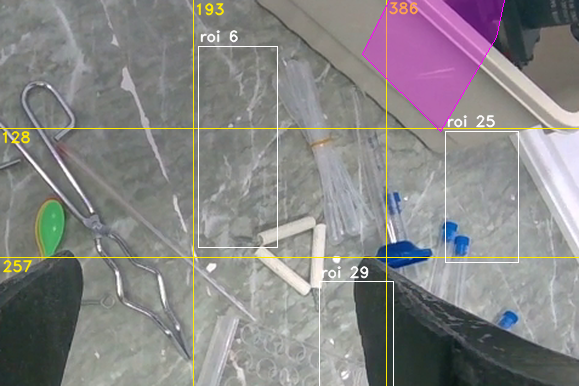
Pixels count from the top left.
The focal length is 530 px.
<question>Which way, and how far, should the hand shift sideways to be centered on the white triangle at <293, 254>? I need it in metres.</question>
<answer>right 0.051 m</answer>
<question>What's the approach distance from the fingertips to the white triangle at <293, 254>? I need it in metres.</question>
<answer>~0.162 m</answer>
